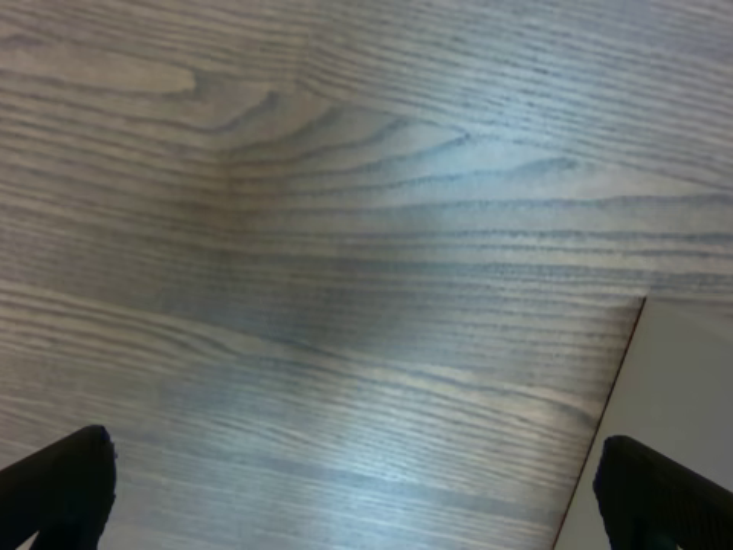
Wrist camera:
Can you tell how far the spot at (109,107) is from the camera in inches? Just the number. 9.2
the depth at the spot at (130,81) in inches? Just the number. 9.1
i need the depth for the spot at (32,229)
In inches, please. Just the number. 9.8
